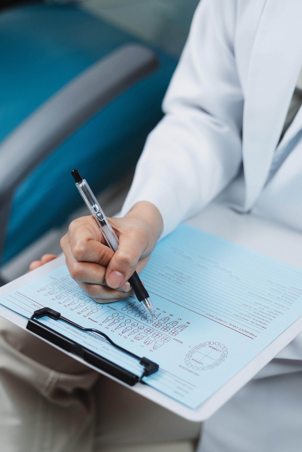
The span of the black and clear pen seen at (110, 237) from edge to edge is 1 cm.
From the lens, the black pen grip seen at (138, 287) is about 51 cm away.
The longest measurement of the black clipboard clip seen at (86, 351) is around 10 cm.
Physically, the black and clear pen seen at (110, 237) is about 14 cm in length.
The black and clear pen seen at (110, 237) is at a depth of 52 cm.
From where the picture was taken, the black clipboard clip seen at (86, 351) is about 46 cm away.
